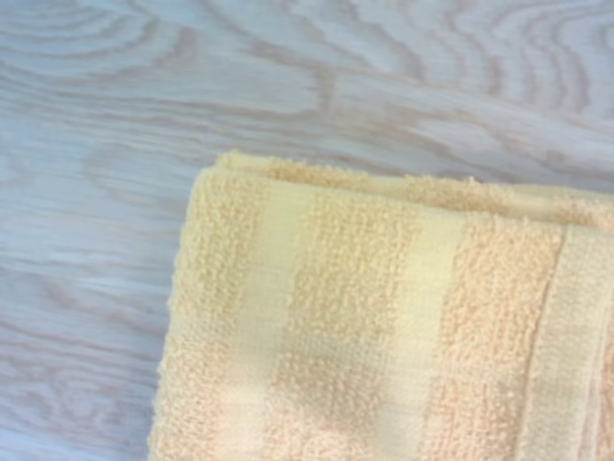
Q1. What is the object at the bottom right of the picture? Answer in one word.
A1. Towel

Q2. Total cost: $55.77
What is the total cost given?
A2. The total cost given is $55.77.

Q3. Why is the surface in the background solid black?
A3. The surface isn't black; it is a pale greyish white with a wood-grain pattern.

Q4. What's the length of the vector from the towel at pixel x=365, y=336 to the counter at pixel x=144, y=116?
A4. 117mm

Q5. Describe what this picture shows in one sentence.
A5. A folded pale yellow towel with stripes lies on a light surface with a wood-grain pattern.

